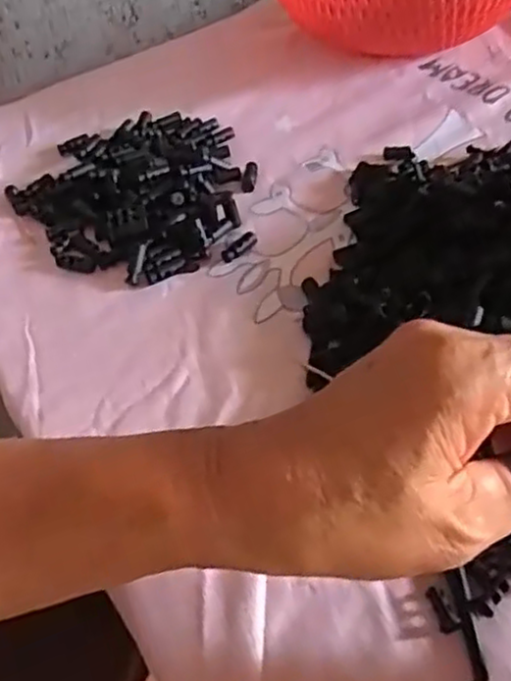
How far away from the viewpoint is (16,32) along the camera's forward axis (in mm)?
794

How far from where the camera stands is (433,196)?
427 millimetres

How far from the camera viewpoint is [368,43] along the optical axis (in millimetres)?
560

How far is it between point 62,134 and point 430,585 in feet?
1.352

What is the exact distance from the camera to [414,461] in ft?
0.703

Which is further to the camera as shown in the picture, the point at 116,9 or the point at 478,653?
the point at 116,9

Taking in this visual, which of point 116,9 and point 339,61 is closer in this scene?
point 339,61

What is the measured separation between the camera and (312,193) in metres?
0.479

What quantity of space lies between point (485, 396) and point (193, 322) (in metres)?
0.221

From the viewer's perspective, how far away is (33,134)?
0.549 meters

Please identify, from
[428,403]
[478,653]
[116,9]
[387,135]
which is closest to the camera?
[428,403]

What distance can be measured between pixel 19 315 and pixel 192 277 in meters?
0.104

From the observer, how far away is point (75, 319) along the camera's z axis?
416 millimetres

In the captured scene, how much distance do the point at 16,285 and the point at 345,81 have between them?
30.7 centimetres

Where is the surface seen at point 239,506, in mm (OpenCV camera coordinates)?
(-5, 50, 225)

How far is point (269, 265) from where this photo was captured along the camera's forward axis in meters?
0.437

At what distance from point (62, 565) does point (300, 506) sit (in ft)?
0.283

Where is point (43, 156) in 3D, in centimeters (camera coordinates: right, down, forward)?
(-15.7, -13.7, 52.7)

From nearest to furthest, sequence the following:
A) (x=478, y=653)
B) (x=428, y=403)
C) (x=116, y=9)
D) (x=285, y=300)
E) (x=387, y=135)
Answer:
(x=428, y=403) → (x=478, y=653) → (x=285, y=300) → (x=387, y=135) → (x=116, y=9)

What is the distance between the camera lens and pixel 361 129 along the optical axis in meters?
0.526

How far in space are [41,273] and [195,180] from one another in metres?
0.115

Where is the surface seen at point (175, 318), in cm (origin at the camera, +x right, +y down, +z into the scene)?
(-4.6, -1.3, 41.2)

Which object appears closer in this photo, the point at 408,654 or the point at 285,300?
the point at 408,654
